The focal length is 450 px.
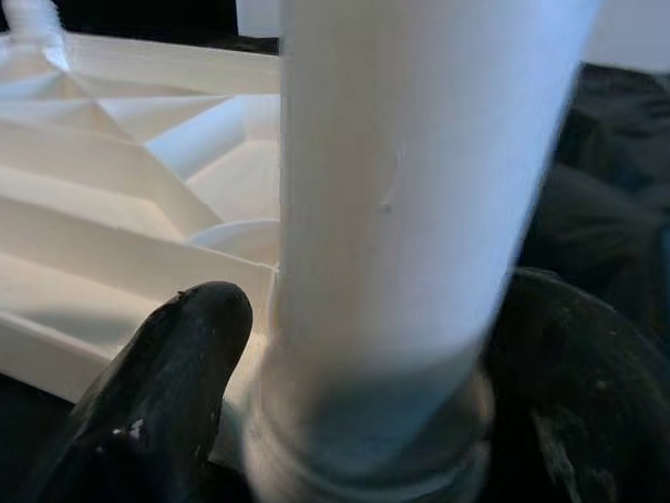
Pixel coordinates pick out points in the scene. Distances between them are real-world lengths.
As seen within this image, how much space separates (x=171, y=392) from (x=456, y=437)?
4.8 cm

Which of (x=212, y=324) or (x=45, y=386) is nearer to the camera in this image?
(x=212, y=324)

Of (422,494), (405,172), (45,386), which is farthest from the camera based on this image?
(45,386)

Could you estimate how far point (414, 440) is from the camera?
0.072 meters

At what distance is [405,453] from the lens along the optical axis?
7.2 centimetres

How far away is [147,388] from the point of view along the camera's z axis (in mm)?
60

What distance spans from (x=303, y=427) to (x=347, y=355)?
0.020m

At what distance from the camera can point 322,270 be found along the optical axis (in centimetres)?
5.8

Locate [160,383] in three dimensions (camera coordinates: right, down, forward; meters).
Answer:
(-0.024, 0.018, 0.062)

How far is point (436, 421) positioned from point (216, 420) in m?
0.036

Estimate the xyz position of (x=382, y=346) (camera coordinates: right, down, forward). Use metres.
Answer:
(0.007, 0.013, 0.061)

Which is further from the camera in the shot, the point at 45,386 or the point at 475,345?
the point at 45,386

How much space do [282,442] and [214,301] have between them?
0.028 meters

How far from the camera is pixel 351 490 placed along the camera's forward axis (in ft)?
0.236

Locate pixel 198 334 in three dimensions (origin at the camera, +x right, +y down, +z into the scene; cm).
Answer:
(-2.2, 1.3, 7.2)

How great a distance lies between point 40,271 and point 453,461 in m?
0.138

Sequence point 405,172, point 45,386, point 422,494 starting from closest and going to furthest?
point 405,172
point 422,494
point 45,386

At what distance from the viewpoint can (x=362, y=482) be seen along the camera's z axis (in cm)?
7.1

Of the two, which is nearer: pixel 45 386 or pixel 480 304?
pixel 480 304

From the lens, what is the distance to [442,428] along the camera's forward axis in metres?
0.073

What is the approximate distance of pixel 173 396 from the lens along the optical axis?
2.44 inches

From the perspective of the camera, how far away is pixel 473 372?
0.073 meters
